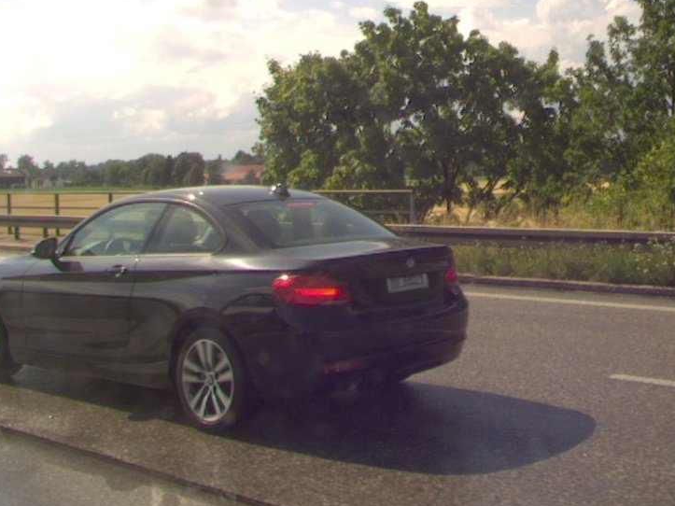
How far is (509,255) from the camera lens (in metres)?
14.1

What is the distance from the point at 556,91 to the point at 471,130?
2575 mm

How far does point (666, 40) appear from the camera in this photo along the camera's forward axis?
67.5 ft

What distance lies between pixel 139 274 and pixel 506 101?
2191 centimetres

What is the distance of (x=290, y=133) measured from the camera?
27430mm

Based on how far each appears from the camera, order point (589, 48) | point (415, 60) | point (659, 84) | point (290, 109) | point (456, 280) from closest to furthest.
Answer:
point (456, 280) → point (659, 84) → point (589, 48) → point (415, 60) → point (290, 109)

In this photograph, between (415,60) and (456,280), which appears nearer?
(456,280)

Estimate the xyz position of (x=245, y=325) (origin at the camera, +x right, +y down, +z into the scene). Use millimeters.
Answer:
(-558, 428, 5868)

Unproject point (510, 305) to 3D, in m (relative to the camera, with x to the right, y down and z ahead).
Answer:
(2.11, 0.61, 10.96)

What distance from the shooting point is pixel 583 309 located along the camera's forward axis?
10.6m

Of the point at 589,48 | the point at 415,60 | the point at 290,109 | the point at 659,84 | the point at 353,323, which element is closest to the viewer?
the point at 353,323

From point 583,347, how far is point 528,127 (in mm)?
18737

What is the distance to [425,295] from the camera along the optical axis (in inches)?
216

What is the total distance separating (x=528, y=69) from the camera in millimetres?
26470

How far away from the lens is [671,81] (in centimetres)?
2007

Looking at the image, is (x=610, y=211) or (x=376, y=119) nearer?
(x=610, y=211)

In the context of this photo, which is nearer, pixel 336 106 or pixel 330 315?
pixel 330 315

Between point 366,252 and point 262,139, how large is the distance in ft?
74.8

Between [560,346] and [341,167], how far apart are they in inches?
660

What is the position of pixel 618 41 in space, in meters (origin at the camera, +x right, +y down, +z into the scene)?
(6.56, -4.72, 20.50)

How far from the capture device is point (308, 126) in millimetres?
25599

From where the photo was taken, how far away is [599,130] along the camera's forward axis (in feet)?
63.3

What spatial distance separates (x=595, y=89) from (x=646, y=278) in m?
9.10
